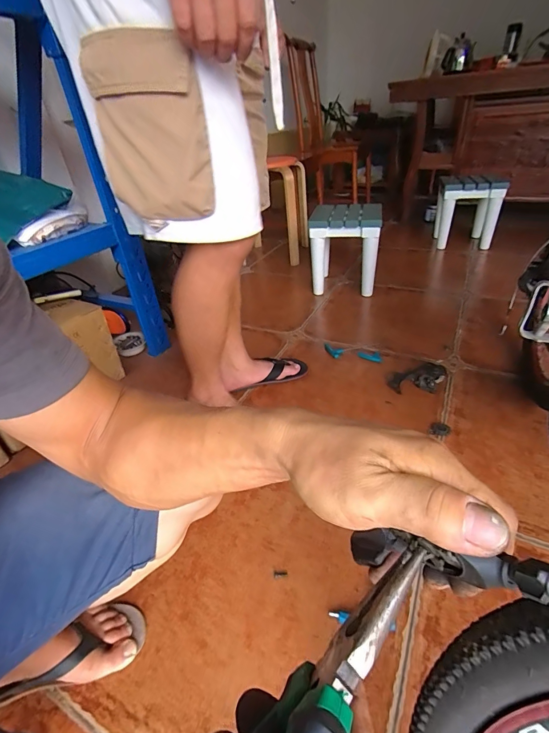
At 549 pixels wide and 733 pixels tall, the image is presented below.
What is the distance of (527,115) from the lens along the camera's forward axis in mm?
1818

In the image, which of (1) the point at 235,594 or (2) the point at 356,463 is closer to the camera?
(2) the point at 356,463

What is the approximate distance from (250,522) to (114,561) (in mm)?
369

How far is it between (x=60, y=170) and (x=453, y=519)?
1.63 m

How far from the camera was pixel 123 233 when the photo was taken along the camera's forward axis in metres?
0.92

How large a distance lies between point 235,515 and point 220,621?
175 millimetres

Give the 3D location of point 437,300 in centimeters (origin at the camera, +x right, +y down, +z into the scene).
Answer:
(61.3, -24.7, 134.4)

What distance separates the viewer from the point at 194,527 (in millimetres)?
669

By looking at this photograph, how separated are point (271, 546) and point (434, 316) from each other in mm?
982

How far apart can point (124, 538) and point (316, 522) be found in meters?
0.42

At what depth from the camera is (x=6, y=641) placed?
31.7cm

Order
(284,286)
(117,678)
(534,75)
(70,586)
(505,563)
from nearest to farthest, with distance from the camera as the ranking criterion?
(505,563) < (70,586) < (117,678) < (284,286) < (534,75)

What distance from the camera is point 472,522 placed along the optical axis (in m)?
0.15

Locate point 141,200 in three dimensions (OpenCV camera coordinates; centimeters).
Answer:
(-18.0, -22.5, 48.6)

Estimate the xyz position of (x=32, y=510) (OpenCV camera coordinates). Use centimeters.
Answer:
(-22.8, 13.5, 33.8)

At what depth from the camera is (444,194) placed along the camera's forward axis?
166.8cm

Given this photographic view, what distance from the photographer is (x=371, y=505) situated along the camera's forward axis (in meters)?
0.16

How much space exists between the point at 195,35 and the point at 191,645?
0.76m

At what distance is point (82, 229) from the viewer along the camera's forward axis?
0.87m

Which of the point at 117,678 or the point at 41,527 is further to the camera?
the point at 117,678

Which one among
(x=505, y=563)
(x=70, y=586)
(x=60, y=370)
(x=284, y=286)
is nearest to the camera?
(x=505, y=563)

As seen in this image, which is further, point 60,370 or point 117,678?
point 117,678

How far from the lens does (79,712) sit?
0.47m
